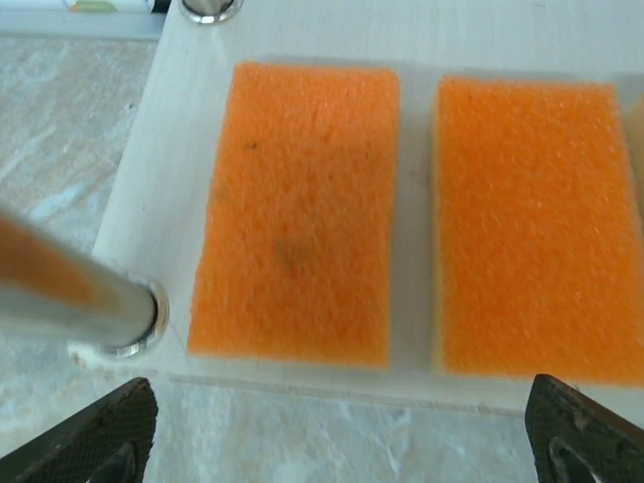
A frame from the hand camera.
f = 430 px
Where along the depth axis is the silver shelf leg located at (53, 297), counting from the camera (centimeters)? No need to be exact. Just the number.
11

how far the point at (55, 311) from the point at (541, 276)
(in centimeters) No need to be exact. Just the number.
15

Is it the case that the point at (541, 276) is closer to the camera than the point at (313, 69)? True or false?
True.

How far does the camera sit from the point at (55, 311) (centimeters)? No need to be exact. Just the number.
11

